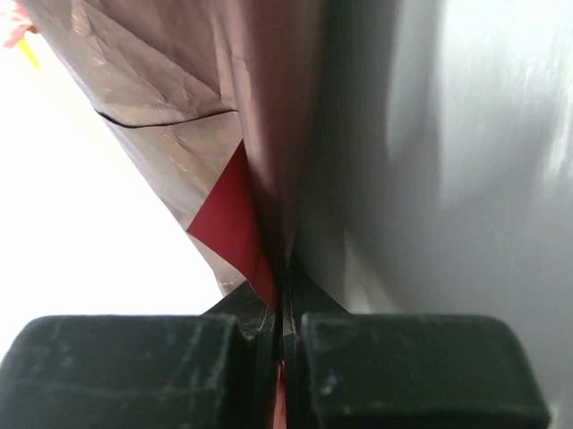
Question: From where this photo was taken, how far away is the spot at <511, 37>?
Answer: Around 2.1 inches

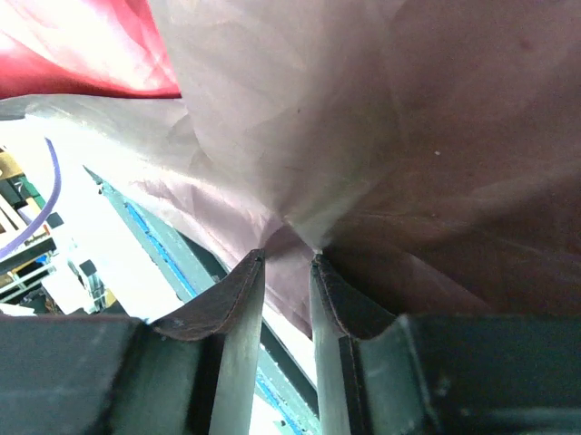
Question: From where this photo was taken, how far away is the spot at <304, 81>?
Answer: Around 4.1 inches

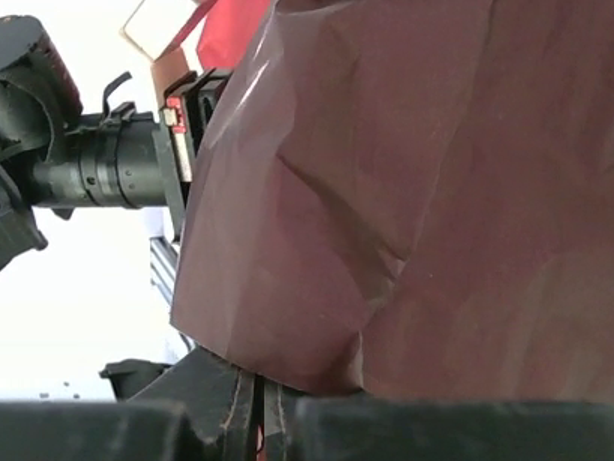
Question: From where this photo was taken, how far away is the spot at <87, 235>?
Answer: Around 32.8 inches

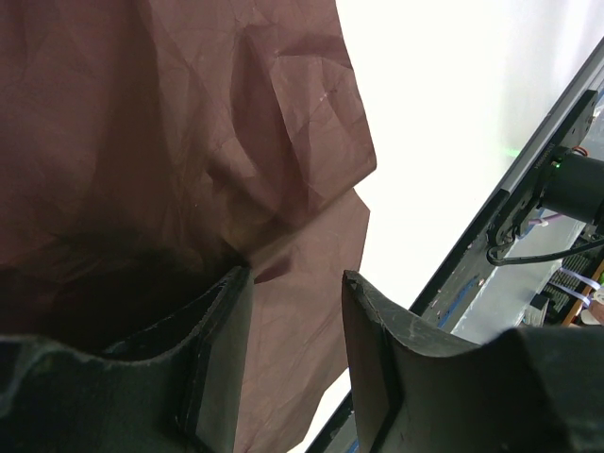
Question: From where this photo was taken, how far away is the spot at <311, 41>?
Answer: Around 4.9 inches

